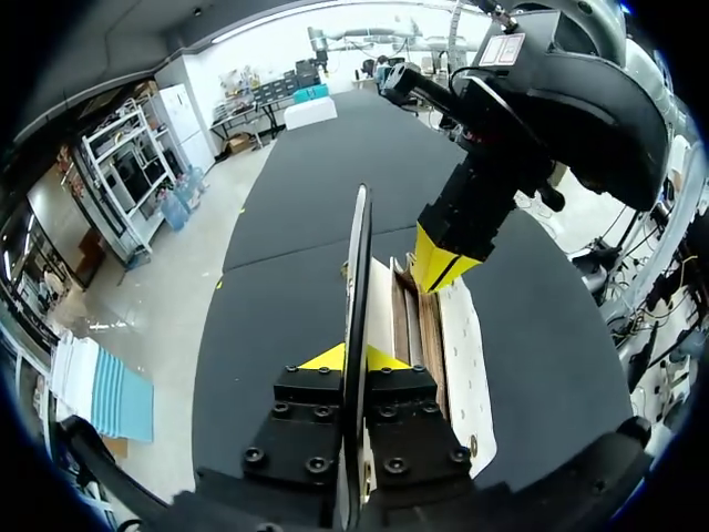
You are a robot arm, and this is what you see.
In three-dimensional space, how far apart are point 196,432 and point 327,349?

around 0.27 m

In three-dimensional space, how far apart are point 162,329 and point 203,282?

around 0.57 m

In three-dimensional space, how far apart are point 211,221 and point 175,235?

around 0.65 m

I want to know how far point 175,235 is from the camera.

around 2.35 m

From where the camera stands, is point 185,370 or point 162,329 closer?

point 185,370

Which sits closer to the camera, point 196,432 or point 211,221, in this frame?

point 196,432

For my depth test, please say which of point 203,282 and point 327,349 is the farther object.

point 203,282

